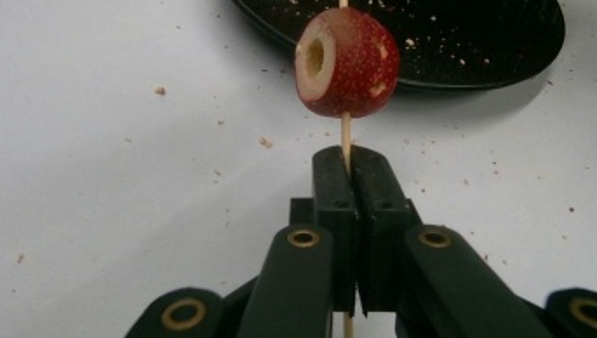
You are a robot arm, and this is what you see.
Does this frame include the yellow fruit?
No.
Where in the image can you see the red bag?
Not in the image.
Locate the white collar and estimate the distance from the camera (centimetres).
Not in frame.
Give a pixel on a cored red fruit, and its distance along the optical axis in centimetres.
[347, 60], 7.9 centimeters
